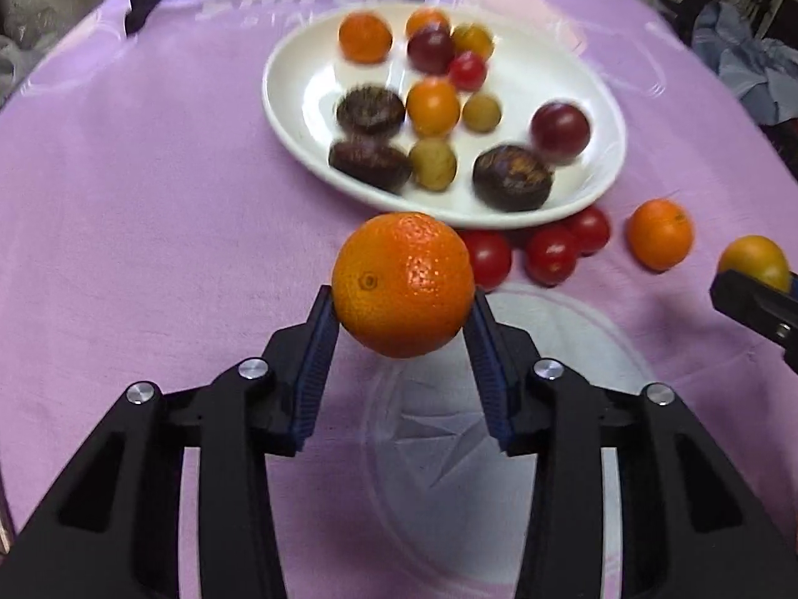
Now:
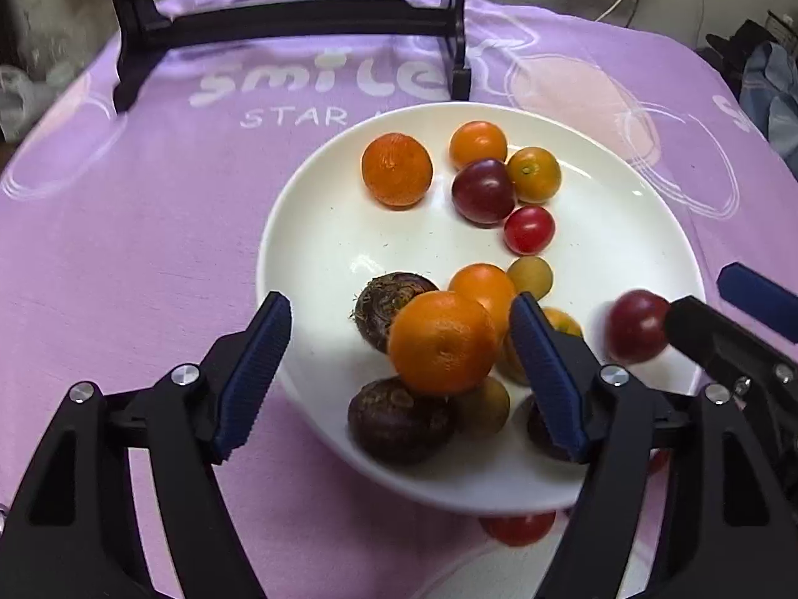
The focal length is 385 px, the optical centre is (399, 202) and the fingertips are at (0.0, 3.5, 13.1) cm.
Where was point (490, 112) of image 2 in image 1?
[437, 8]
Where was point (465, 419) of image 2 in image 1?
[420, 167]
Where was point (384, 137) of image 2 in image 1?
[355, 12]
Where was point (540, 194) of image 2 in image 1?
[477, 50]
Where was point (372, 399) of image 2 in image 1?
[348, 141]
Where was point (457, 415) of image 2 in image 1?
[412, 161]
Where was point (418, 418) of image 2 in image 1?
[381, 155]
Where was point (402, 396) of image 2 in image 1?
[368, 140]
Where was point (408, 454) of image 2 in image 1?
[378, 179]
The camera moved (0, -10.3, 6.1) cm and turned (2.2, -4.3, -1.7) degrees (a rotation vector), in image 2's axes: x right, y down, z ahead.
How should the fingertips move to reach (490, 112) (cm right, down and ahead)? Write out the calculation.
In image 1: (437, 8)
Lens distortion: too large to triangulate
Depth by eye ≈ 27.1 cm
Right of the camera ≈ 6.7 cm
Down from the camera ≈ -6.6 cm
From the fingertips = (right, down, depth) - fingertips = (6.7, -6.6, 27.1) - (0.0, 3.5, 13.1) = (6.7, -10.1, 14.0) cm
Between the fingers? no
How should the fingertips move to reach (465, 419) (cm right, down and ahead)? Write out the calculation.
In image 1: (420, 167)
Lens distortion: too large to triangulate
Depth by eye ≈ 14.2 cm
Right of the camera ≈ 2.8 cm
Down from the camera ≈ 9.2 cm
From the fingertips = (right, down, depth) - fingertips = (2.8, 9.2, 14.2) - (0.0, 3.5, 13.1) = (2.8, 5.7, 1.1) cm
Between the fingers? no
